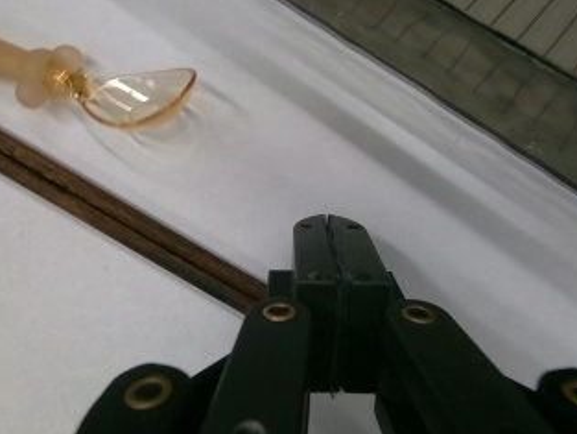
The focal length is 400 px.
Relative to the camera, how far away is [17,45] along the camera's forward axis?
0.468ft

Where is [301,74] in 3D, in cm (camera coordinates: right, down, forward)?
(0.4, -4.8, 13.6)

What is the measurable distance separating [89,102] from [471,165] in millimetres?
123

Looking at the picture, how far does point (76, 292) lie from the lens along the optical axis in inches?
4.35

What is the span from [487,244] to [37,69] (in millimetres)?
147

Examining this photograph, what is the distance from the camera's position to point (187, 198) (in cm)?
12.0

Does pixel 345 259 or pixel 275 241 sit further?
pixel 275 241

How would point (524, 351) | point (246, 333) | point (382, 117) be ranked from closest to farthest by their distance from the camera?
point (246, 333)
point (524, 351)
point (382, 117)

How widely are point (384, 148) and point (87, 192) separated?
92 mm

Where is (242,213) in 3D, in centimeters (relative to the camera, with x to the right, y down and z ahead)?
(-1.4, -0.1, 11.8)

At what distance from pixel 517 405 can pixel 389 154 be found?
8.7 centimetres

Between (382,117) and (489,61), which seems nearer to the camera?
(489,61)

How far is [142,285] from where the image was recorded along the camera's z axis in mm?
111

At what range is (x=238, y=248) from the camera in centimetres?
11.5

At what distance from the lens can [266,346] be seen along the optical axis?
0.198ft

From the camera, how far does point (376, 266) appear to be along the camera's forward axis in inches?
3.02

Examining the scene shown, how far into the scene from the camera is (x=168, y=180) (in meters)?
0.12

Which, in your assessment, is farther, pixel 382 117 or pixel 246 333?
pixel 382 117

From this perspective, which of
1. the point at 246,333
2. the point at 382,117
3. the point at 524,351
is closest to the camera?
the point at 246,333

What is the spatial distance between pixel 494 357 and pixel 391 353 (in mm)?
55

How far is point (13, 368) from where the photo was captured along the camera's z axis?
0.10 m

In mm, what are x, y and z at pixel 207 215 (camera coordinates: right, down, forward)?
(-24, -1, 118)

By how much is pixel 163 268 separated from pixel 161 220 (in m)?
0.01
